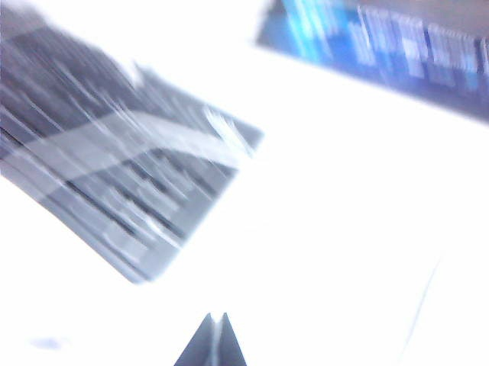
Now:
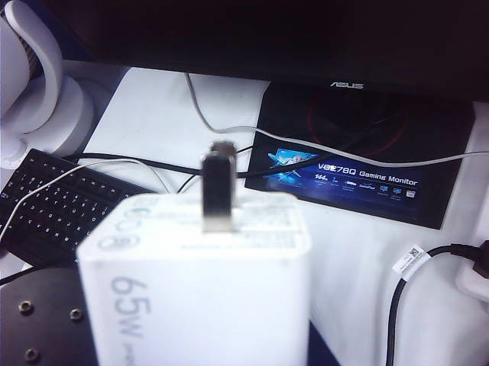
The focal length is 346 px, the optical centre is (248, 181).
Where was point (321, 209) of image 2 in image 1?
[349, 78]
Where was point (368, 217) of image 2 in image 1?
[429, 105]
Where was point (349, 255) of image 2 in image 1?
[377, 161]
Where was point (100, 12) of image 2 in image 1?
out of view
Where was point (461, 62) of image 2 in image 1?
out of view
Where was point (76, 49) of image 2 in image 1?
out of view
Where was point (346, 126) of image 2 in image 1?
out of view
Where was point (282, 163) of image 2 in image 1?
out of view
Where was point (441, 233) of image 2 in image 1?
out of view
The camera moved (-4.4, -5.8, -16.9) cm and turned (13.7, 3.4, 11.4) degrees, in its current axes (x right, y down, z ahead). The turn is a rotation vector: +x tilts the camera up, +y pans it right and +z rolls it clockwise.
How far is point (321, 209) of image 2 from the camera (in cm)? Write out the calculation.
In image 1: (349, 78)
Lens distortion: small
Without the rotation = (349, 78) rotated by (-13.7, -3.4, -11.4) degrees = (310, 149)
Parallax in y = 149 − 209 = -60 px
Pixels from centre = 149 − 181 = -32 px
Depth = (focal length × move down − pixels from centre × move ahead) ÷ parallax = (346 × (-5.8) − (-32) × (-16.9)) ÷ (-60) = (-2006.8 − 540.8) ÷ (-60) = -2547.6 ÷ (-60) = 42.5 cm
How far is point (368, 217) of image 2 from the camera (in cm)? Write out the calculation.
In image 1: (429, 105)
Lens distortion: small
Without the rotation = (429, 105) rotated by (-13.7, -3.4, -11.4) degrees = (389, 159)
Parallax in y = 159 − 217 = -58 px
Pixels from centre = 159 − 181 = -22 px
Depth = (focal length × move down − pixels from centre × move ahead) ÷ parallax = (346 × (-5.8) − (-22) × (-16.9)) ÷ (-58) = (-2006.8 − 371.8) ÷ (-58) = -2378.6 ÷ (-58) = 41.0 cm
